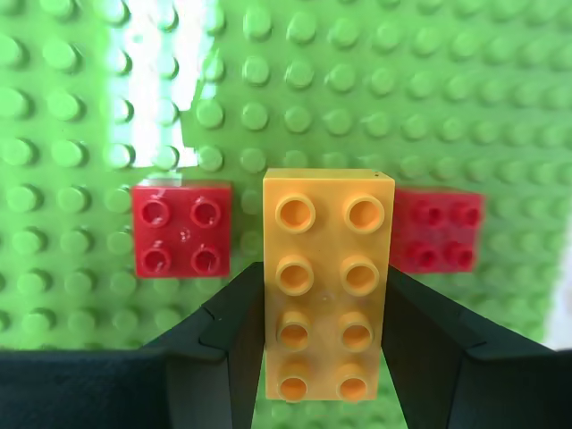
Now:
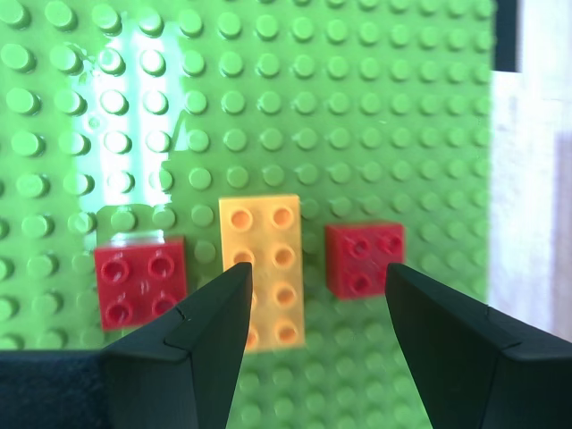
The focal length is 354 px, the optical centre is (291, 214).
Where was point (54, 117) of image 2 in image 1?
[94, 27]
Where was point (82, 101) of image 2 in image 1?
[126, 10]
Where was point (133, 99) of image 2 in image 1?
[183, 14]
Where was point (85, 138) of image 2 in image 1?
[127, 57]
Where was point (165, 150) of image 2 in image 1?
[217, 80]
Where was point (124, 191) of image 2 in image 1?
[167, 124]
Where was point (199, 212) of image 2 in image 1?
[250, 156]
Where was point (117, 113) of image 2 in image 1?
[165, 28]
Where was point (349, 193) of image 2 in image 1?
[422, 152]
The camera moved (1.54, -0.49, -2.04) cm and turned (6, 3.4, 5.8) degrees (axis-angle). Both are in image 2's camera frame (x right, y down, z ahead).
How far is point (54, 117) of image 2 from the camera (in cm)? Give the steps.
In image 1: (94, 27)
Lens distortion: small
Corrected for the turn = (94, 27) rotated by (-6, -3.4, -5.8) degrees = (59, 88)
Shift in y = 88 − 117 = -29 px
Pixels from centre = 88 − 214 = -126 px
Depth = (focal length × move down − pixels from centre × move ahead) / shift = (354 × (-0.49) − (-126) × (-2.04)) / (-29) = (-173.46 − 257.04) / (-29) = -430.5 / (-29) = 14.8 cm
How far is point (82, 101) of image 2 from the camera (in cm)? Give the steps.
In image 1: (126, 10)
Lens distortion: small
Corrected for the turn = (126, 10) rotated by (-6, -3.4, -5.8) degrees = (91, 69)
Shift in y = 69 − 101 = -32 px
Pixels from centre = 69 − 214 = -145 px
Depth = (focal length × move down − pixels from centre × move ahead) / shift = (354 × (-0.49) − (-145) × (-2.04)) / (-32) = (-173.46 − 295.8) / (-32) = -469.26 / (-32) = 14.7 cm
